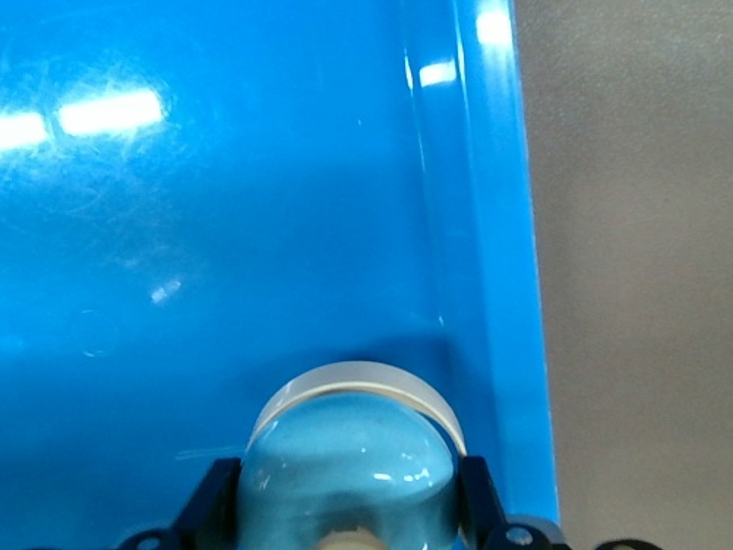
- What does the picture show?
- A glossy light-blue rounded object with a pale rim sits between black gripper parts over a shiny blue tray, with a plain brownish-grey surface to the right.
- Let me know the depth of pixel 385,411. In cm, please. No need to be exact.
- 14 centimeters
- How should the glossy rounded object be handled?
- Grip it gently; it may be fragile.
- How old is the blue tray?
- Can't tell from the photo.
